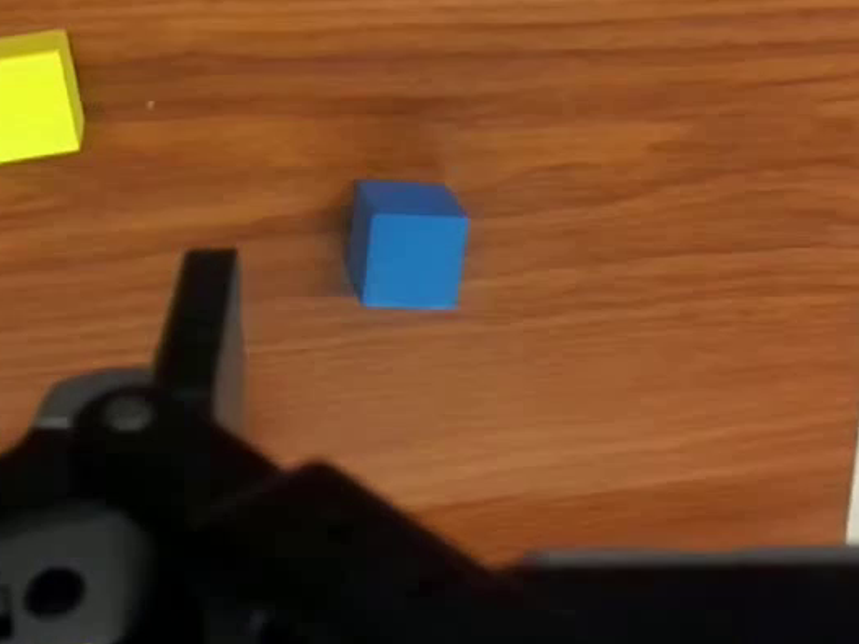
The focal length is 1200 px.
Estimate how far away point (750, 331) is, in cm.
40.4
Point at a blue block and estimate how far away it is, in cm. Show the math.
Location: (406, 248)
Edge pixels: (400, 306), (413, 183)
Apparent size = sqrt((413 - 400)**2 + (306 - 183)**2) = 124 px
True size ~ 3.7 cm
Distance from the camera = focal length * true size / apparent size = 1200 * 3.7 / 124 = 35.8 cm
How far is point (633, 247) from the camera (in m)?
0.387
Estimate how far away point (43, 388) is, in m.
0.373
